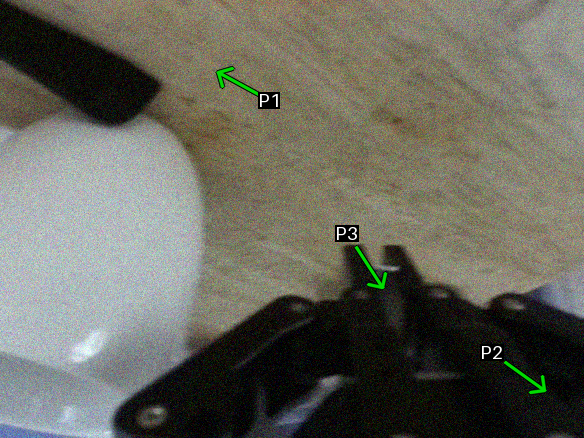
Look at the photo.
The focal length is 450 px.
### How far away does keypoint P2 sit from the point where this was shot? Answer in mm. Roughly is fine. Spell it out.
eighty millimetres

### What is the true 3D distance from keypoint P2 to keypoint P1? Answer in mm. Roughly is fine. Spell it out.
one hundred forty-six millimetres

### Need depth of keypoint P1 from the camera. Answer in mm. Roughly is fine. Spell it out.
one hundred seventy-one millimetres

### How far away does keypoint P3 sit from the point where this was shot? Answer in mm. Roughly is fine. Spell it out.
one hundred fifty millimetres

